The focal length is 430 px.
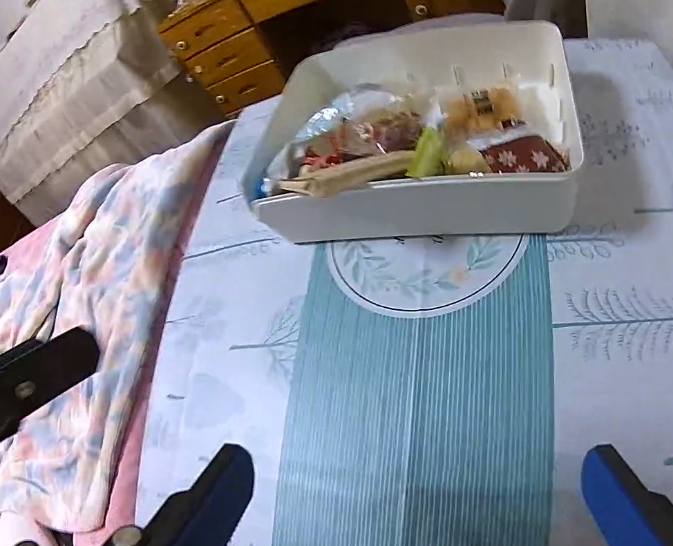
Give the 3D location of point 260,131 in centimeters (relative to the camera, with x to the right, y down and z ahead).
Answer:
(-12.0, -21.5, 61.5)

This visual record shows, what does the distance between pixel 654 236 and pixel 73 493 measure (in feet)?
3.177

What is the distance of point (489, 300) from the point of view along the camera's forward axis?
0.333 metres

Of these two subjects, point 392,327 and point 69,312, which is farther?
point 69,312

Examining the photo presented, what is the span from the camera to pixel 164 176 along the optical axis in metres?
0.897

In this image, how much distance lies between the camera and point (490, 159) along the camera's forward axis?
317mm

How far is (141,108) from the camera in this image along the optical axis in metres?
1.452

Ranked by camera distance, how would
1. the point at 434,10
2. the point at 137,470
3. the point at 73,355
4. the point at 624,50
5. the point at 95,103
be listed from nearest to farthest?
the point at 73,355 < the point at 624,50 < the point at 137,470 < the point at 434,10 < the point at 95,103

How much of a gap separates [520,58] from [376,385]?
1.293ft

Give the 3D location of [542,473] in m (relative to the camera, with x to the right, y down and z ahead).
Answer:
(0.144, 0.142, 0.250)

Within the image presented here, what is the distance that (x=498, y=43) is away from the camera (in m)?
0.405

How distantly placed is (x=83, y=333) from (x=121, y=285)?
75.2 centimetres

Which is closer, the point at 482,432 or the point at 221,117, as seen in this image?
the point at 482,432

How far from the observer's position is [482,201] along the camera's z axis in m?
0.315

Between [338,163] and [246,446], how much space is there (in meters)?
0.274

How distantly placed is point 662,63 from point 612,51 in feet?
0.230

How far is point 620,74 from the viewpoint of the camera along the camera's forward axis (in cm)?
39.4

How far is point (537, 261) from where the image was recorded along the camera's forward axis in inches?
12.99

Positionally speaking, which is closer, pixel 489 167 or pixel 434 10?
pixel 489 167

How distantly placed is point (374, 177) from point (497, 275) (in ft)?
0.433

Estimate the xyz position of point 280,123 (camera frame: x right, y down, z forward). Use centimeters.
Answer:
(-6.9, -17.2, 46.4)

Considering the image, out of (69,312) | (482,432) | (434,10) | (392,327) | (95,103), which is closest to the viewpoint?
(482,432)

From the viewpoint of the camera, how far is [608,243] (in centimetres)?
30.9
